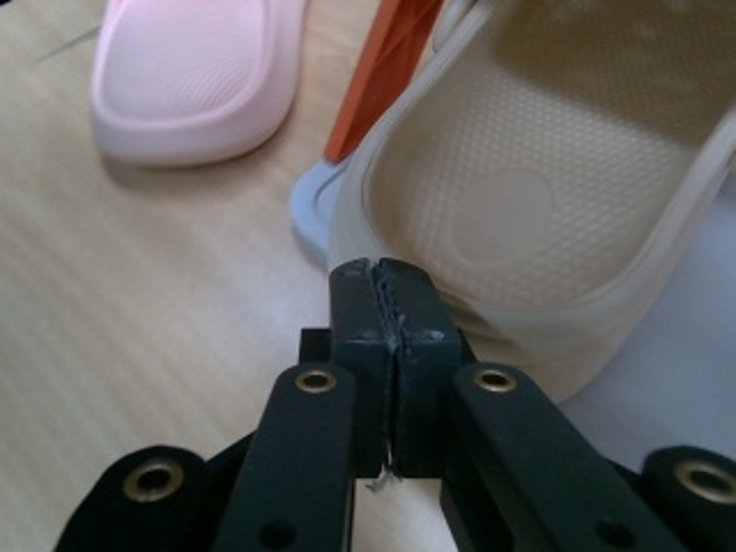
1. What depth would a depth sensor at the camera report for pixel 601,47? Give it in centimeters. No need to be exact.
17 cm.
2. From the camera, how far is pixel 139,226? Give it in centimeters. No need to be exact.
19 cm.
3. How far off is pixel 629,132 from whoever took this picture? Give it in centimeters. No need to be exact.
16 cm.
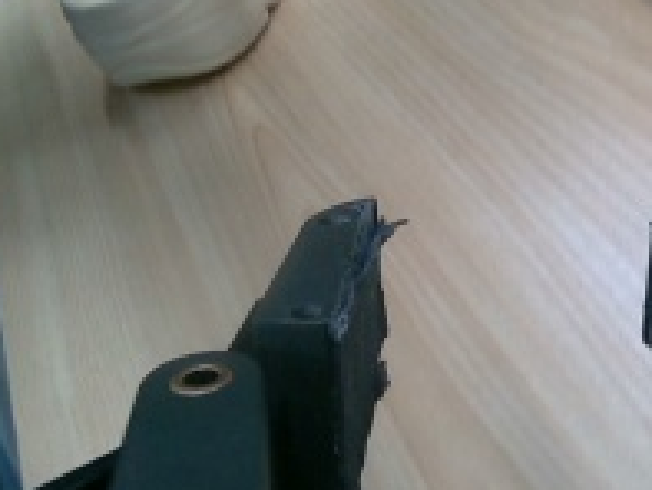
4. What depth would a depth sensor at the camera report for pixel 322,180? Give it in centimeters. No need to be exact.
28 cm.
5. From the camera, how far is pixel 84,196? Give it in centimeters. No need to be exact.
34 cm.
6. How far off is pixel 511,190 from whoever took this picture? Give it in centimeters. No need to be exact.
24 cm.
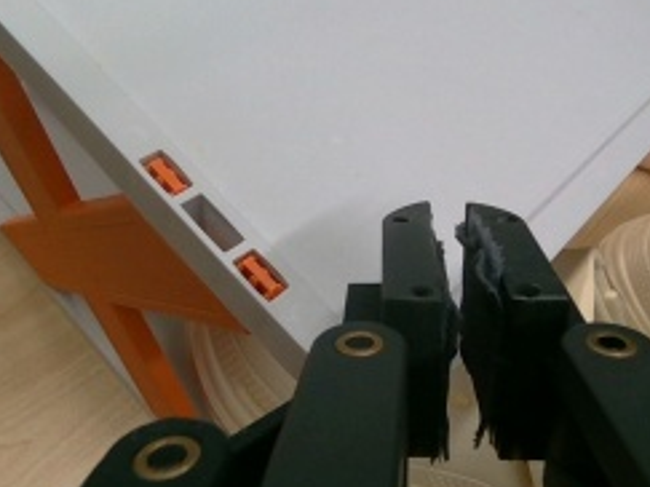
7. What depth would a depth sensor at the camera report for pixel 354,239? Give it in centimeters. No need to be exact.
11 cm.
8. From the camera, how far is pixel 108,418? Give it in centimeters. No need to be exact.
25 cm.
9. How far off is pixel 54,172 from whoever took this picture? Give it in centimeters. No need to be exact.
17 cm.
